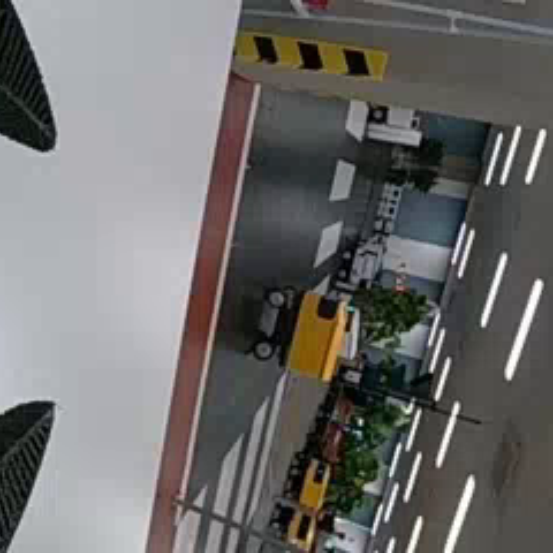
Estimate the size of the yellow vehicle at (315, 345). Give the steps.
Physical size ≈ 67.4 cm
Opposite edges: (308, 375), (327, 301)
Size in pixels = sqrt((327 - 308)^2 + (375 - 301)^2) = 76 px
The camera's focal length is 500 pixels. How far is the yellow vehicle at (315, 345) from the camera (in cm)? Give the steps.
Depth = focal length * physical size / size in pixels = 500 * 67.4 / 76 = 443.4 cm
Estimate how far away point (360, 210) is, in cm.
1021.3
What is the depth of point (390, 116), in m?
8.661
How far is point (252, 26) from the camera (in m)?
2.014
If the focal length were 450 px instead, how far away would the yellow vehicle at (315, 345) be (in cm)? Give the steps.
Depth = focal length * physical size / size in pixels = 450 * 67.4 / 76 = 399.1 cm
